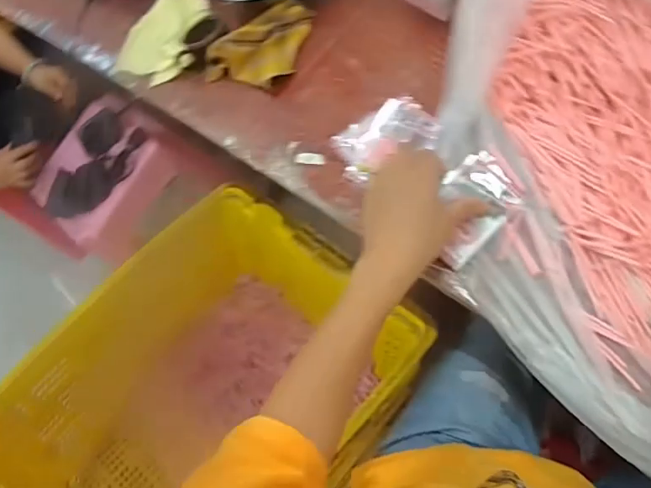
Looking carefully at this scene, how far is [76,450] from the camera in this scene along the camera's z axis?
0.797 m

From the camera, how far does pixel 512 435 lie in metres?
0.540

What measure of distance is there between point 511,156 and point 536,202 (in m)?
0.053

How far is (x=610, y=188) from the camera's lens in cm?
44.5

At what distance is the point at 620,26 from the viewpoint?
0.424 metres

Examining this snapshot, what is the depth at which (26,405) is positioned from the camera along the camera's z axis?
629 millimetres

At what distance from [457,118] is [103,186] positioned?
0.718m

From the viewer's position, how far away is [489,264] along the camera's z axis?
1.534ft

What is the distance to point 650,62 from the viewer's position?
0.421 meters

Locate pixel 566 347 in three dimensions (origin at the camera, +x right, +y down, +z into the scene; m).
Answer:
(0.216, 0.091, 0.420)

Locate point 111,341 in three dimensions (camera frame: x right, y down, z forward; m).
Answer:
(-0.349, 0.148, 0.772)

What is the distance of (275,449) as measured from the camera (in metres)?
0.354

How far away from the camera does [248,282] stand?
35.41 inches

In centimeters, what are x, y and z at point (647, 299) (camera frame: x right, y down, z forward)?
(29.6, 4.5, 40.7)
